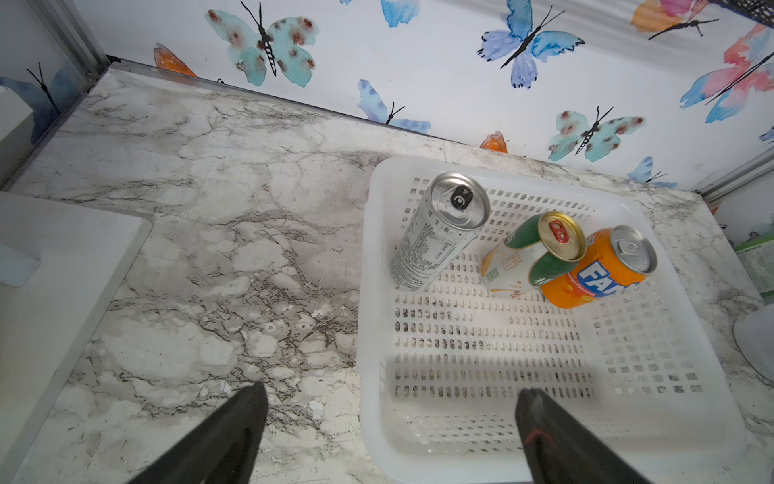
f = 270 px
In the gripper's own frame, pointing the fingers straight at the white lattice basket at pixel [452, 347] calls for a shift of 0.073 m right and 0.154 m down.
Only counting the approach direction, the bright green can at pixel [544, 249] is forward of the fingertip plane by 0.172 m.
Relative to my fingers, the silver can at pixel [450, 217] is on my right.
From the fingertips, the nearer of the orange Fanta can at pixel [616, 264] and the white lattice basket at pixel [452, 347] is the white lattice basket.
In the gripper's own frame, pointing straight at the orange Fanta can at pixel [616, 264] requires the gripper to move down.
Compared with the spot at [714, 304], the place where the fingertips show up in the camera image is lower.
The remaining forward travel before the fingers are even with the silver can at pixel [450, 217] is 0.137 m.
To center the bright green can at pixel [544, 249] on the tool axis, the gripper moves 0.149 m right and 0.033 m down.
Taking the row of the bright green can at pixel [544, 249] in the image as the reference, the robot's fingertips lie below it.
